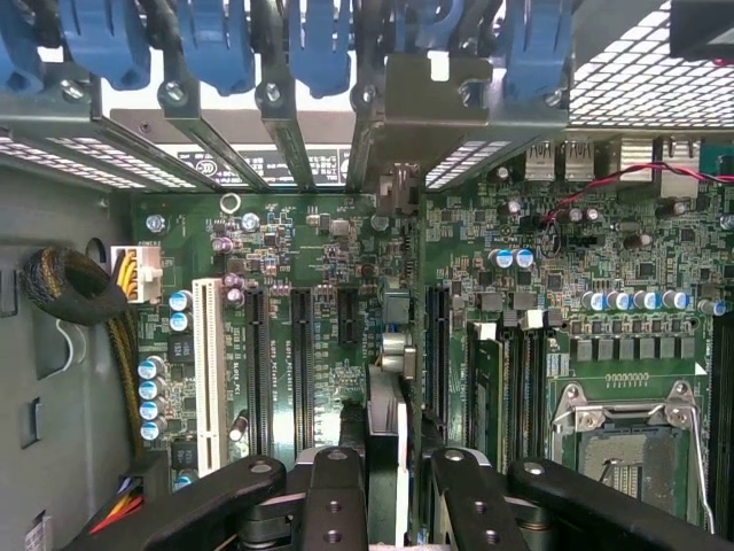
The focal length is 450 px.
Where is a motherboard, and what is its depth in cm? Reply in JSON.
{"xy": [569, 321], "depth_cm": 21.5}
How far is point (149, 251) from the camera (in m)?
0.188
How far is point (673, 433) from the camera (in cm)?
22.0
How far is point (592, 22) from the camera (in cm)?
9.3
